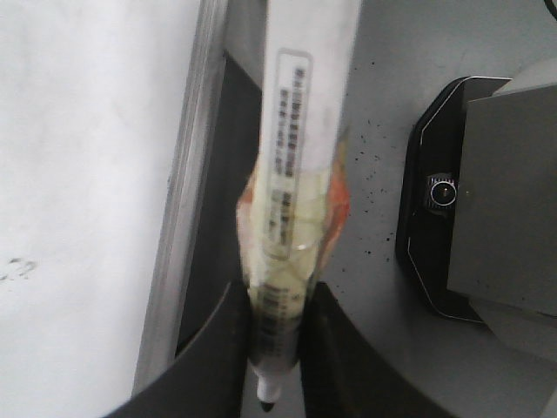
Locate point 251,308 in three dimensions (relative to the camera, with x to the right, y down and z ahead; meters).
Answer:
(-0.007, 0.027, 0.101)

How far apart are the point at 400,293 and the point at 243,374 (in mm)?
1033

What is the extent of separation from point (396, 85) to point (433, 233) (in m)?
0.398

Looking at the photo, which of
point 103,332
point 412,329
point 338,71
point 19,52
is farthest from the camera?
point 412,329

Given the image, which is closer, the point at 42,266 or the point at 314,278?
the point at 314,278

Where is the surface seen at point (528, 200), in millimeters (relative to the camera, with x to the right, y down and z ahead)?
(356, 13, 617)

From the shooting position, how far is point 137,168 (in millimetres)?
251

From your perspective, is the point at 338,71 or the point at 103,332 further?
the point at 103,332

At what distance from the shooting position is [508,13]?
3.423 feet

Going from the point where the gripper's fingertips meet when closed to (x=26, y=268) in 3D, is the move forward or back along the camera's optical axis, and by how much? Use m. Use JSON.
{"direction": "forward", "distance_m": 0.100}

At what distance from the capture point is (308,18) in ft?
0.222

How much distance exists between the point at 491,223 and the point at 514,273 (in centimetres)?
10.5

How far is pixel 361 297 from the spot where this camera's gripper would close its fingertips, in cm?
98.9

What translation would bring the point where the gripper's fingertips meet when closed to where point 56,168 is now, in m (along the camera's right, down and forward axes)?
(-0.113, -0.045, 0.104)

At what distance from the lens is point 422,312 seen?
1.041 metres

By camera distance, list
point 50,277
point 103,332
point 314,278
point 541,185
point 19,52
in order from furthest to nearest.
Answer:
1. point 541,185
2. point 103,332
3. point 50,277
4. point 19,52
5. point 314,278

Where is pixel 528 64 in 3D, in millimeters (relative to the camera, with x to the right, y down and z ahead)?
(596, -304, 1033)

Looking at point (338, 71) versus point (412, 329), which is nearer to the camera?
point (338, 71)

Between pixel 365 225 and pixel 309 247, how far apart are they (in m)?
0.993

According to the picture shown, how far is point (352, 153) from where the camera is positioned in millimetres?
1080

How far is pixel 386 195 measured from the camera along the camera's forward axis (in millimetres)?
1059

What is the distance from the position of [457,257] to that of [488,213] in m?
0.130

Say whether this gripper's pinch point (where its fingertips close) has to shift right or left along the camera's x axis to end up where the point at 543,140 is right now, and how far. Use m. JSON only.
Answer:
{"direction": "right", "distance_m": 0.368}

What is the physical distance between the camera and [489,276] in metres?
0.696

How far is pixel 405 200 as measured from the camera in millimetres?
1016

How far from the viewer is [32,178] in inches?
8.41

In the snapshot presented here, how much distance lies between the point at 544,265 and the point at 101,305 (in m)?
0.553
